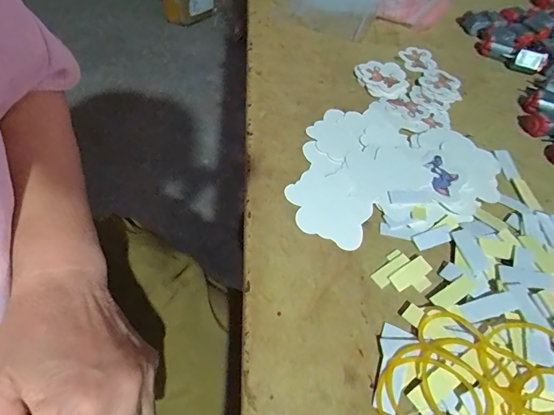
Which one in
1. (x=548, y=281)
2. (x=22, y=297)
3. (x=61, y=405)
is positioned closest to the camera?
(x=61, y=405)

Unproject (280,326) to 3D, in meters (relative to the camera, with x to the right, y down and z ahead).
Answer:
(0.001, 0.065, 0.212)

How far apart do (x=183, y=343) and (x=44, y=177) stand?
0.521 ft

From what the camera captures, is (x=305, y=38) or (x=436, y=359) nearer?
(x=436, y=359)

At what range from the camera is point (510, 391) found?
7.87 inches

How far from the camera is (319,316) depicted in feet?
0.719

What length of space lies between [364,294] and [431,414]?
0.066 metres

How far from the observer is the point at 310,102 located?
1.071ft

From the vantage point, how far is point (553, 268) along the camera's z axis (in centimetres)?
25.3

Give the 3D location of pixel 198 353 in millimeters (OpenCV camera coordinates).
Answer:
(-59, 110, 283)

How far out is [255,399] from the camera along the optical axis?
0.188 m

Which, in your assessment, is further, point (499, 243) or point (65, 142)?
point (65, 142)

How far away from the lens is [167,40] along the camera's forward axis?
1593 mm

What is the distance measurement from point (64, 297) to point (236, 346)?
5.22 inches

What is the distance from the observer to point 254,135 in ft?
0.974

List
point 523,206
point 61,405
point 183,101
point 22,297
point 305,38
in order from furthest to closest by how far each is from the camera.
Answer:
point 183,101, point 305,38, point 523,206, point 22,297, point 61,405

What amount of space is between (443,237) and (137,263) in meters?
0.244

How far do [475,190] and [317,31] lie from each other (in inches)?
8.92

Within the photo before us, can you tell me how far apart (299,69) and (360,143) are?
0.317 feet

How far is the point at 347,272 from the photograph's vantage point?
9.40 inches

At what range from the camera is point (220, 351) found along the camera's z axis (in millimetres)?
285

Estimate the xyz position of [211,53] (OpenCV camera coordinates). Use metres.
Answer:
(-0.271, -0.634, 1.553)
